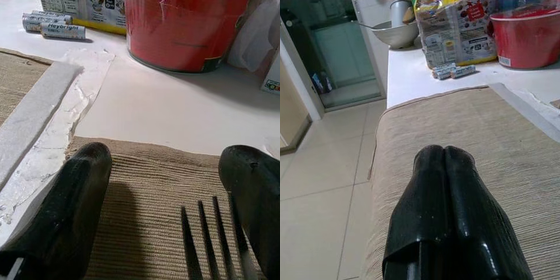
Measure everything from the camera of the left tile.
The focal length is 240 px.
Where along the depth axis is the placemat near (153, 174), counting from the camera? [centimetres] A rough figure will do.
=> Around 12 centimetres
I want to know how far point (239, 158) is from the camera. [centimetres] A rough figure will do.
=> Around 9 centimetres
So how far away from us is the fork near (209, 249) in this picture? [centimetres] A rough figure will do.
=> Around 9 centimetres
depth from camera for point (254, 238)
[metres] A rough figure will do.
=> Around 0.08 metres
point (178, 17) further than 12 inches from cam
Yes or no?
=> No
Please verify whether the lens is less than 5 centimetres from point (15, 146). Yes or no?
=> No
